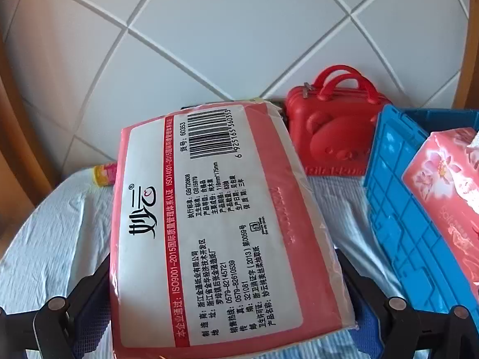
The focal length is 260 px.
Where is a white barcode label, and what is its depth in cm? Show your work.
Location: (211, 128)
Edges: (188, 136), (235, 129)
Apparent size = √((235 - 188)² + (136 - 129)²) = 48 px
Physical size ≈ 2.1 cm
Distance from the camera = focal length · physical size / apparent size = 260 · 2.1 / 48 = 11.4 cm
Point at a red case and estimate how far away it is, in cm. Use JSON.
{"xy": [332, 121], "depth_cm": 55.2}
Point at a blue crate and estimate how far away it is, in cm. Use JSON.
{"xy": [428, 272], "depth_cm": 27.8}
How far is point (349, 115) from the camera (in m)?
0.54
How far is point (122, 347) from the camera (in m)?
0.07
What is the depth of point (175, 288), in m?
0.08
